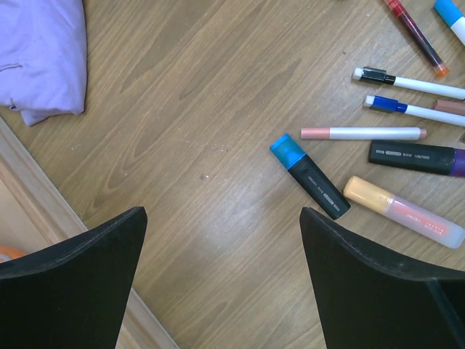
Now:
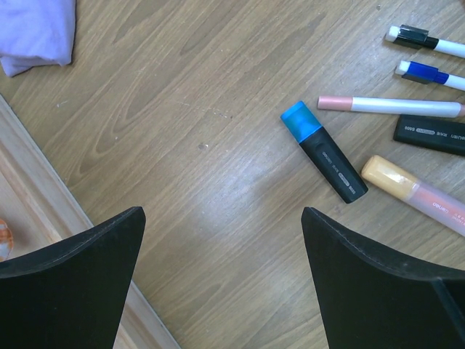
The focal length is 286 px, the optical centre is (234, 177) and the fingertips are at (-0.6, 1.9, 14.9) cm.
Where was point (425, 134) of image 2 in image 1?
[393, 155]
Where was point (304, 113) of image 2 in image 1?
[290, 144]
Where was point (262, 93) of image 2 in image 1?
[252, 128]
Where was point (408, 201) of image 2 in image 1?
[386, 214]
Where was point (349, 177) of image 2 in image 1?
[333, 196]
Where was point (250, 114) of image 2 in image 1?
[243, 147]
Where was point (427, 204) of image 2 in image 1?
[402, 216]
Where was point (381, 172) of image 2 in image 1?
[360, 190]
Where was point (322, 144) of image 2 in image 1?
[308, 169]
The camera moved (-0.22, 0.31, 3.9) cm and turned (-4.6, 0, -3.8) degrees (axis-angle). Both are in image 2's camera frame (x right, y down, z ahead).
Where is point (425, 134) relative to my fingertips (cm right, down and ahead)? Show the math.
In image 1: (393, 155)
Lens distortion: small
Without the rotation = (393, 155) rotated by (4.6, 0, 3.8) degrees = (396, 142)
Shift in x = 396 - 425 = -29 px
Pixels from centre = 396 - 234 = 162 px
Depth = (focal length * move right - pixels from centre * move ahead) / shift = (286 * (-0.22) - 162 * 3.9) / (-29) = (-62.92 - 631.8) / (-29) = -694.72 / (-29) = 24.0 cm
Right of the camera: about 16.3 cm
Down from the camera: about -3.7 cm
Offset = (right, down, depth) - fingertips = (16.3, -3.7, 24.0) - (-0.6, 1.9, 14.9) = (16.9, -5.6, 9.1) cm
Between the fingers? no
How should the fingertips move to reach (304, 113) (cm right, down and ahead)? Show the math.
In image 1: (290, 144)
Lens distortion: small
Without the rotation = (290, 144) rotated by (4.6, 0, 3.8) degrees = (294, 124)
Shift in y = 124 - 113 = 11 px
Pixels from centre = 124 - 177 = -53 px
Depth = (focal length * move down - pixels from centre * move ahead) / shift = (286 * 0.31 - (-53) * 3.9) / 11 = (88.66 - (-206.7)) / 11 = 295.36 / 11 = 26.9 cm
Right of the camera = (x - centre x) * depth / focal length = (304 - 234) * 26.9 / 286 = 6.6 cm
Down from the camera = (y - centre y) * depth / focal length = (113 - 177) * 26.9 / 286 = -6.0 cm
Offset = (right, down, depth) - fingertips = (6.6, -6.0, 26.9) - (-0.6, 1.9, 14.9) = (7.2, -7.9, 12.0) cm
Between the fingers? no
